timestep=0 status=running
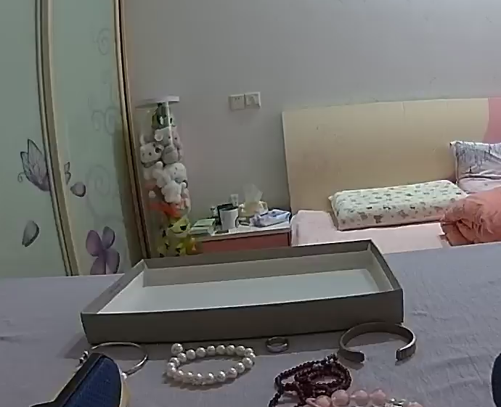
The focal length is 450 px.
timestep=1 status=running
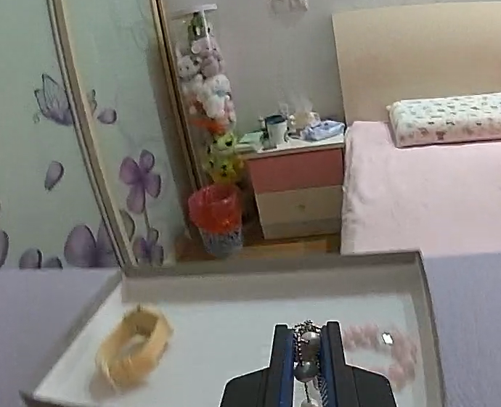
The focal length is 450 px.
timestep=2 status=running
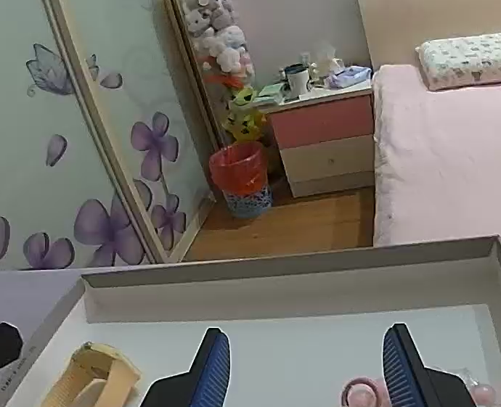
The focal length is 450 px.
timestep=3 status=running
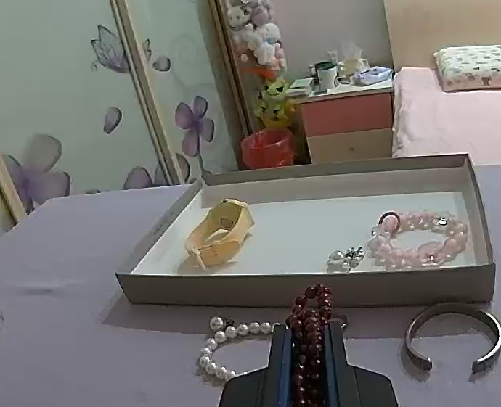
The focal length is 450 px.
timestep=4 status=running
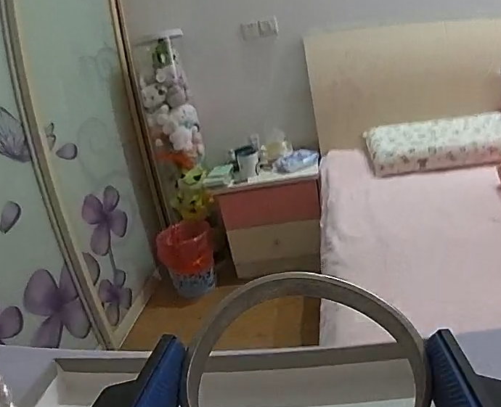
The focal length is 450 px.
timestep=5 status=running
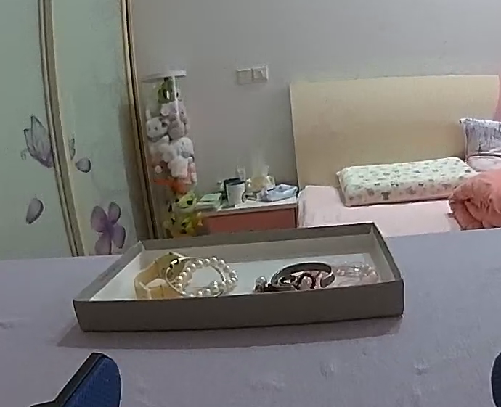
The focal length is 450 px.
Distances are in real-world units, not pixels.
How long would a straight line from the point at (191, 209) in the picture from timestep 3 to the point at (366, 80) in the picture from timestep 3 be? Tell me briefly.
1.70 m
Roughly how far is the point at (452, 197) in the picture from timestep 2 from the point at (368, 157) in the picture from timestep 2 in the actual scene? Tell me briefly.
Looks like 0.96 m.
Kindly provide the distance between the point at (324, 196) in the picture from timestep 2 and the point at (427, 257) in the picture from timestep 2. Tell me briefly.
approx 1.75 m
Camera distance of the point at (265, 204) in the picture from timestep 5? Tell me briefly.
Roughly 2.20 m from the viewpoint.
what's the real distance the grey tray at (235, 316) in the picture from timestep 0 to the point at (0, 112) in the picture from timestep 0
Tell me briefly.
Roughly 1.37 m in a straight line.
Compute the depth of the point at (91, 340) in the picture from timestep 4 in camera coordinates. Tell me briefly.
1.60 m or so.
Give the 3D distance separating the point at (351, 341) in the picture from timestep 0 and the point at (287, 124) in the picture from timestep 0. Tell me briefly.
Best guess: 2.09 m.
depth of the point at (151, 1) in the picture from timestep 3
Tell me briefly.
Estimated at 1.75 m.
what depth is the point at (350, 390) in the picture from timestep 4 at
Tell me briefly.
Somewhere near 0.29 m.
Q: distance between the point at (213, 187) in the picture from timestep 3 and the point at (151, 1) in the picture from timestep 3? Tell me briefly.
Just about 1.50 m.
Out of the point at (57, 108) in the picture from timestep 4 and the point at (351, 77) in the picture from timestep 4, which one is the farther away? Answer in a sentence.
That's the point at (351, 77) in the picture from timestep 4.
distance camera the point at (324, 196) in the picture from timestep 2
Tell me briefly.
Around 2.00 m.
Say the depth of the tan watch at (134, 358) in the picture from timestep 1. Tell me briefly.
Maybe 0.35 m.
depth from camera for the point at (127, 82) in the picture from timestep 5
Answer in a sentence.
I'd estimate 2.41 m.
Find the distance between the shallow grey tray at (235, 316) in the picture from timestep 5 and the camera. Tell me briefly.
Maybe 0.40 m.
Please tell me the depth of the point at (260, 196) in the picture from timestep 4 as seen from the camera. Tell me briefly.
Close to 1.93 m.
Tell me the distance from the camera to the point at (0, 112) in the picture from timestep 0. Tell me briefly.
Approximately 1.38 m.
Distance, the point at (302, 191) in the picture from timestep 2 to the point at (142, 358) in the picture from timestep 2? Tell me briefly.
Somewhere around 1.77 m.
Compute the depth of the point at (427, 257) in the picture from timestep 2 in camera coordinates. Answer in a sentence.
The point at (427, 257) in the picture from timestep 2 sits about 0.27 m away.
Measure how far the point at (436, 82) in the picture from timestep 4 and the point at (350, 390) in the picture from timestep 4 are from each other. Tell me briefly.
roughly 1.92 m
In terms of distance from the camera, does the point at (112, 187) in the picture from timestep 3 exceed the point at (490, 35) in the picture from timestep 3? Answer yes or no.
no
